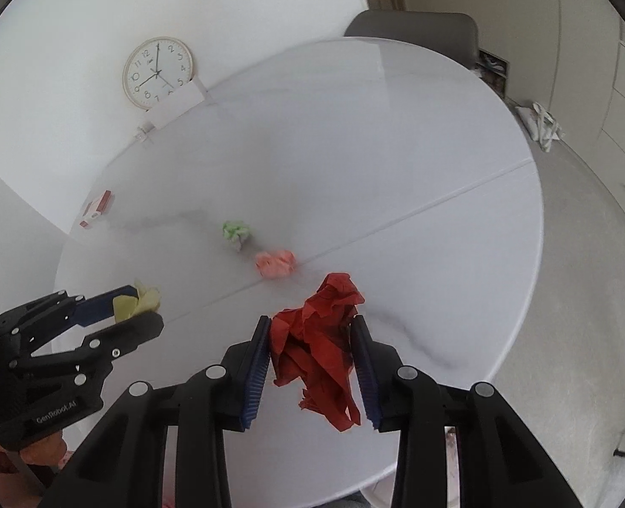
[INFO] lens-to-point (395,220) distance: 27.0 centimetres.
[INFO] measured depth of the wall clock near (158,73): 57.6 centimetres.
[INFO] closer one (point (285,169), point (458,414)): Point (458,414).
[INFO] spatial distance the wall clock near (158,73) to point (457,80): 82.9 centimetres.
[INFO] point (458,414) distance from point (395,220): 23.1 centimetres.
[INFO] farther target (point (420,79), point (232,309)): Point (420,79).
